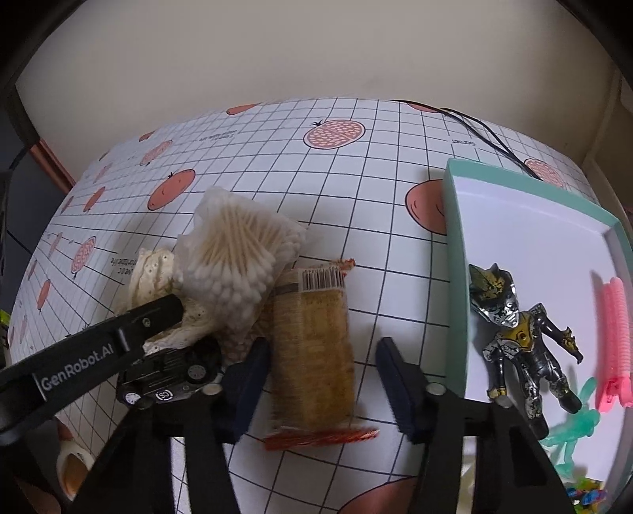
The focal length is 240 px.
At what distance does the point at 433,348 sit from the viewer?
12.1cm

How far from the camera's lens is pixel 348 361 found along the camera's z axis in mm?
110

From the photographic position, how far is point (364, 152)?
8.12 inches

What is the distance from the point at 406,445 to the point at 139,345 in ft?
0.436

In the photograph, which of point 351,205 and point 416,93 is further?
point 416,93

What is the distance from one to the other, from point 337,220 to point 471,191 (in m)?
0.112

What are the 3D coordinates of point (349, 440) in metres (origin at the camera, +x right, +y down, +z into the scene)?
(0.014, 0.081, 0.102)

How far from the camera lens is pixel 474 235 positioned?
0.144 meters

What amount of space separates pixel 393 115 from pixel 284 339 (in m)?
0.284

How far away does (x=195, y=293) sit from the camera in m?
0.104

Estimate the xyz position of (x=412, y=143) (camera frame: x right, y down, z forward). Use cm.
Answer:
(9.3, -13.7, 20.7)

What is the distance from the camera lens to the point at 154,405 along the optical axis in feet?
0.203

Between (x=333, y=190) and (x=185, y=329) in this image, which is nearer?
(x=185, y=329)

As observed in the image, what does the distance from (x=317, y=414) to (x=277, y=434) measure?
0.023m

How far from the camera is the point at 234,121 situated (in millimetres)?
294

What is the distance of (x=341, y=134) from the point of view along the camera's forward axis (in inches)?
8.93

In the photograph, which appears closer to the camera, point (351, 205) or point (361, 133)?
point (351, 205)

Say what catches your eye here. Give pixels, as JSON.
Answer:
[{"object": "plain cream wall", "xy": [317, 47]}, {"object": "thin black cable", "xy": [487, 134]}]
